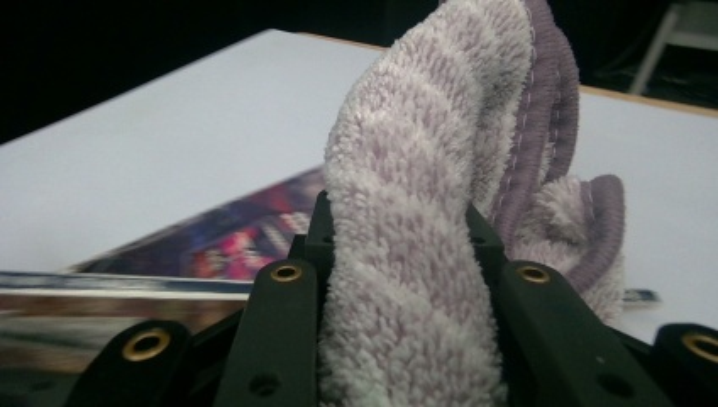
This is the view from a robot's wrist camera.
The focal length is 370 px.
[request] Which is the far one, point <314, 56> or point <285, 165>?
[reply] point <314, 56>
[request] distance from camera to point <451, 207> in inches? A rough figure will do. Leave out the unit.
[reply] 3
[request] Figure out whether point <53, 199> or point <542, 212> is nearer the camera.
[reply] point <542, 212>
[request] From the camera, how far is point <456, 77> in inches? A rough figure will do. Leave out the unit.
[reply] 3
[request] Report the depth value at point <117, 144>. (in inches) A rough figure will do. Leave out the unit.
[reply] 13
